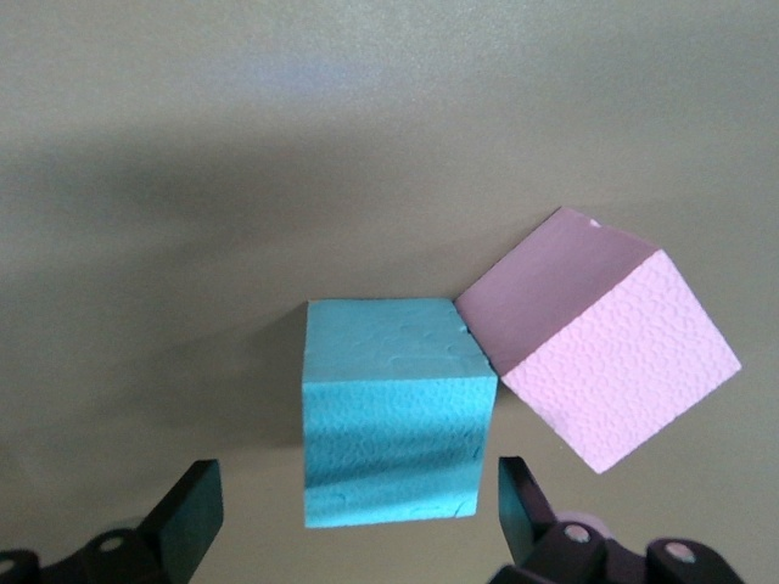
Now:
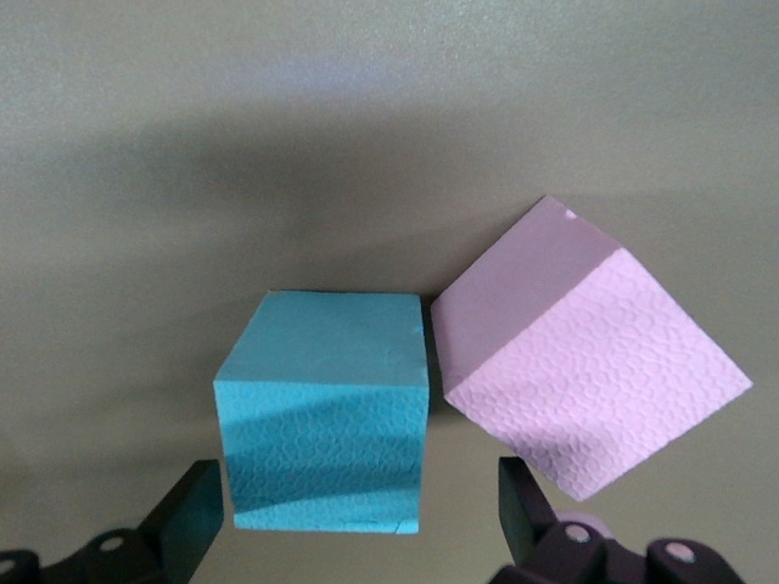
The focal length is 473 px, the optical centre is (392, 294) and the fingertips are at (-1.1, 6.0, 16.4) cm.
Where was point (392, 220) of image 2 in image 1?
[422, 230]
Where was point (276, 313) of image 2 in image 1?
[328, 320]
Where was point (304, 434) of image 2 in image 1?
[382, 429]
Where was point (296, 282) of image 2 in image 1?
[336, 291]
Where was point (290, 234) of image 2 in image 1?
[327, 243]
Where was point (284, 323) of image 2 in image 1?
[340, 328]
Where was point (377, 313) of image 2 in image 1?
[421, 315]
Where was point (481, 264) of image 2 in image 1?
[504, 266]
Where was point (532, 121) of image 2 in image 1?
[544, 133]
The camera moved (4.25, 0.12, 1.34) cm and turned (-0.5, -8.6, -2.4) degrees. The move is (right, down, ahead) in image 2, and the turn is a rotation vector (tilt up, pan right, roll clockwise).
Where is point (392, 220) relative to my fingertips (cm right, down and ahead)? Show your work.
Match in image 1: (422, 230)
Lens distortion: small
With the camera's turn undone = (422, 230) rotated by (0.5, 8.6, 2.4) degrees = (497, 227)
Disparity in x = 497 - 392 = 105 px
Pixels from centre = 497 - 392 = 105 px
Depth = (focal length * move right - pixels from centre * move ahead) / disparity = (473 * 4.25 - 105 * 1.34) / 105 = (2010.25 - 140.7) / 105 = 1869.55 / 105 = 17.8 cm
Right of the camera = (x - centre x) * depth / focal length = (392 - 392) * 17.8 / 473 = 0.0 cm
Down from the camera = (y - centre y) * depth / focal length = (220 - 294) * 17.8 / 473 = -2.8 cm
Offset = (right, down, depth) - fingertips = (0.0, -2.8, 17.8) - (-1.1, 6.0, 16.4) = (1.1, -8.8, 1.4) cm
Is that point where the fingertips would close? no
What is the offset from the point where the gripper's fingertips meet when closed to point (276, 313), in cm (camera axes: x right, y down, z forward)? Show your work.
Match in image 1: (328, 320)
Lens distortion: small
With the camera's turn undone = (328, 320) rotated by (0.5, 8.6, 2.4) degrees = (398, 314)
Disparity in x = 398 - 276 = 122 px
Pixels from centre = 398 - 392 = 6 px
Depth = (focal length * move right - pixels from centre * move ahead) / disparity = (473 * 4.25 - 6 * 1.34) / 122 = (2010.25 - 8.04) / 122 = 2002.21 / 122 = 16.4 cm
Right of the camera = (x - centre x) * depth / focal length = (276 - 392) * 16.4 / 473 = -4.0 cm
Down from the camera = (y - centre y) * depth / focal length = (313 - 294) * 16.4 / 473 = 0.7 cm
Offset = (right, down, depth) - fingertips = (-4.0, 0.7, 16.4) - (-1.1, 6.0, 16.4) = (-2.9, -5.3, 0.0) cm
Is that point where the fingertips would close? no
